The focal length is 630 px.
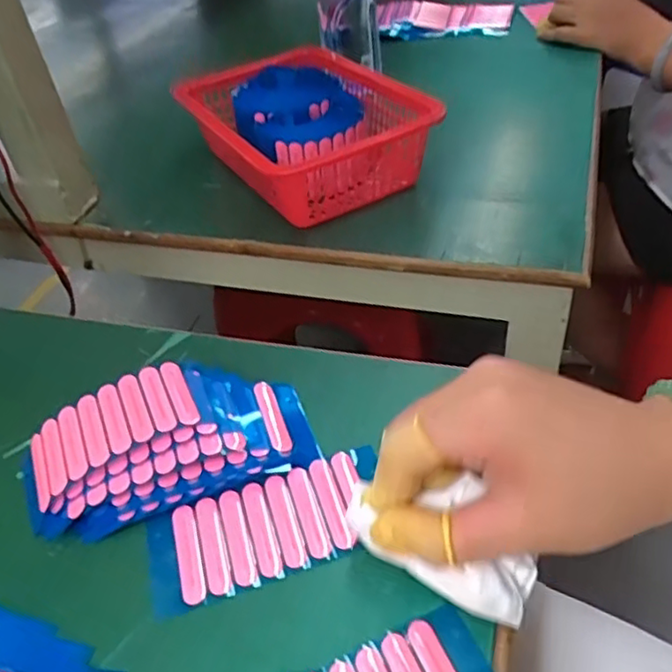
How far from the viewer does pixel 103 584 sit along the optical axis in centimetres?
29.5

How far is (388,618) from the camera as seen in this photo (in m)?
0.268

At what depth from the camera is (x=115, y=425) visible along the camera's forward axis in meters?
0.324

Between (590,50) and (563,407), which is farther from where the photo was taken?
(590,50)

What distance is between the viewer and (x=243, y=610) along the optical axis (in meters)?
0.277

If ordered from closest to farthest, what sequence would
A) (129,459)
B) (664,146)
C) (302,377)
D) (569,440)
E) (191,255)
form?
(569,440) < (129,459) < (302,377) < (191,255) < (664,146)

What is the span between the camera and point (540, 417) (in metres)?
0.226

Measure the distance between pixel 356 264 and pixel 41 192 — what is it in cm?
26.8

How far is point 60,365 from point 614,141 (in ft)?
2.571

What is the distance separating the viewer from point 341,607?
0.274m

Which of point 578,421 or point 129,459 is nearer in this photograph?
point 578,421

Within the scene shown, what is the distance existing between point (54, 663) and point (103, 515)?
0.068m

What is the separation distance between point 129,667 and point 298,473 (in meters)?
0.113

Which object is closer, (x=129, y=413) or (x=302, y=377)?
(x=129, y=413)

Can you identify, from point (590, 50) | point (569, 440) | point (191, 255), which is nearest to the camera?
point (569, 440)

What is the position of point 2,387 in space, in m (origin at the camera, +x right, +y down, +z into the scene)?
(-0.209, 0.032, 0.397)

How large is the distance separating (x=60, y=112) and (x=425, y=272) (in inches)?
12.36

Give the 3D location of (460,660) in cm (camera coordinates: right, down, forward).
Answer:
(4.9, 12.9, 25.1)

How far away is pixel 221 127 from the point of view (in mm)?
492

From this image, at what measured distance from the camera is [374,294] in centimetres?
48.4

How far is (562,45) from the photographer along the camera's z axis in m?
0.693

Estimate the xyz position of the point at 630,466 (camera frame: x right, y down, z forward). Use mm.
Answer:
(106, 47, 229)

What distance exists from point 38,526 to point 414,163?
367 mm
